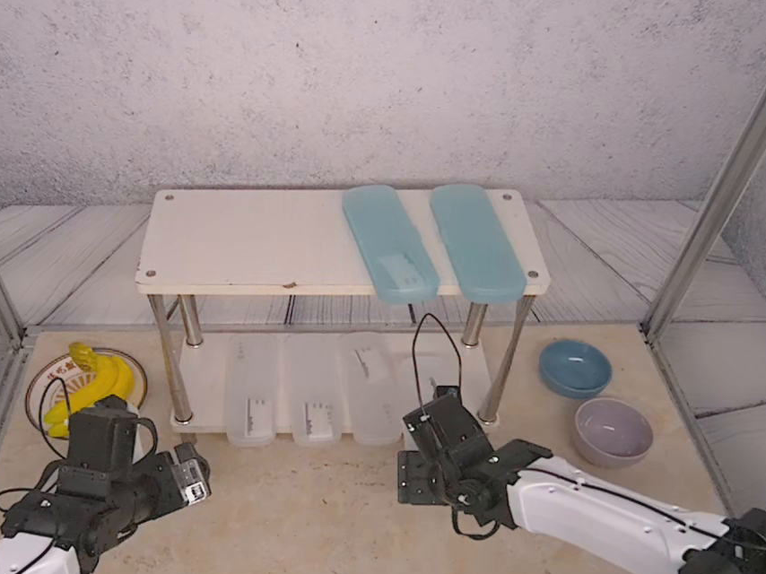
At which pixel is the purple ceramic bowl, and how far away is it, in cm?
(612, 433), 105.1 cm
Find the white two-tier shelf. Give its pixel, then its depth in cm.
(273, 325), 127.2 cm
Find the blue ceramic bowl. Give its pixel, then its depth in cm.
(573, 368), 114.8 cm
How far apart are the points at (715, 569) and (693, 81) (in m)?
0.757
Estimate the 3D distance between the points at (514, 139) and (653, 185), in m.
0.245
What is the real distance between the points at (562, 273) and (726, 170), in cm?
28.0
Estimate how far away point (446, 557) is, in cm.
95.1
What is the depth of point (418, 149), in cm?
101.6
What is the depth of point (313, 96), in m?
0.954
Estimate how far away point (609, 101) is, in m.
0.957
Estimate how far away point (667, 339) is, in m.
1.250
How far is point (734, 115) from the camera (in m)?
0.969
